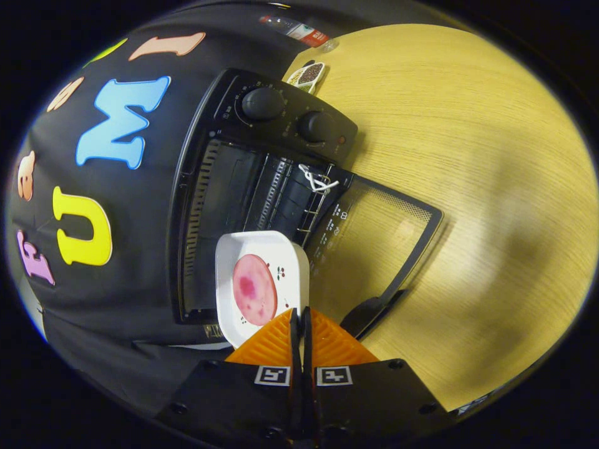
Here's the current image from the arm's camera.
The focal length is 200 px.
the surface at [151, 209] vs the surface at [334, 115] nearer: The surface at [334, 115]
measured depth of the surface at [266, 188]: 33 centimetres
sensor-to-surface at [364, 337] distance: 19 centimetres
the surface at [380, 336]/the surface at [461, 316] farther from lens: The surface at [380, 336]
the surface at [460, 253] distance to camera: 14 centimetres
